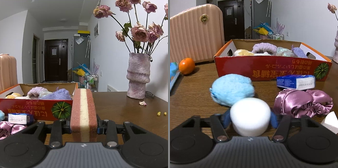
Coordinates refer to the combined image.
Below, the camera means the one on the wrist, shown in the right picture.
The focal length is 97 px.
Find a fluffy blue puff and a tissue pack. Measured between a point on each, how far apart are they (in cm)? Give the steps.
Fluffy blue puff: at (231, 89), depth ≈ 16.4 cm
Tissue pack: at (296, 82), depth ≈ 14.9 cm
Offset in the image plane ≈ 11.0 cm
Depth offset = 16.4 − 14.9 = 1.5 cm
Straight-line distance = √(offset in the image plane² + depth offset²) = √(11.0² + 1.5²) = 11.1 cm
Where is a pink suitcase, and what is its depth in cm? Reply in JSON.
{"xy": [190, 36], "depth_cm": 26.3}
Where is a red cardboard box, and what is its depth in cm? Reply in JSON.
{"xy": [264, 69], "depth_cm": 22.0}
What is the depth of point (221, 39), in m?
0.327
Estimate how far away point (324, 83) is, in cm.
23.6
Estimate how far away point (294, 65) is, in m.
0.211
